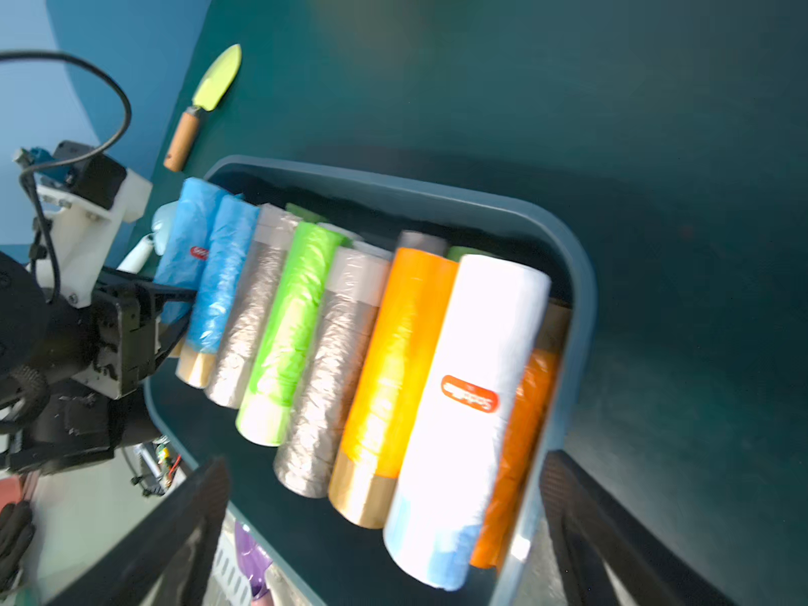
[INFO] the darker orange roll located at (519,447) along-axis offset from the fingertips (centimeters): 6.5
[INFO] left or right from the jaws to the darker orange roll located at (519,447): right
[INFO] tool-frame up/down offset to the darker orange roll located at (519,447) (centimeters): down 6.2
